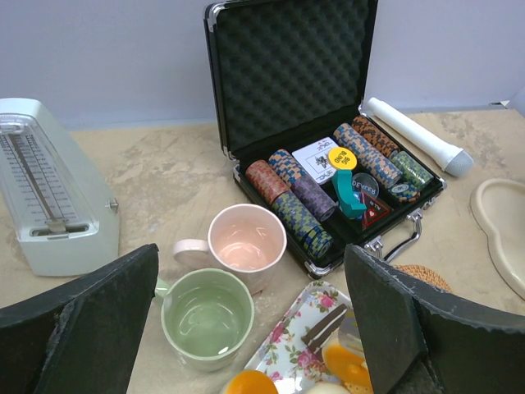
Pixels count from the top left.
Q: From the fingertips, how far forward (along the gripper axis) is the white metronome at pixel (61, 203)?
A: The white metronome at pixel (61, 203): 13.5 cm.
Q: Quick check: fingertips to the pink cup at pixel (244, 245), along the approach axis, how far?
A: 16.1 cm ahead.
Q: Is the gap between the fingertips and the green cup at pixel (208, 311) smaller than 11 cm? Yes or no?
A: No
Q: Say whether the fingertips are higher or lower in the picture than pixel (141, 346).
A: The fingertips are higher in the picture.
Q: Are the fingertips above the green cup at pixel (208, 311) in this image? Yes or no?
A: Yes.
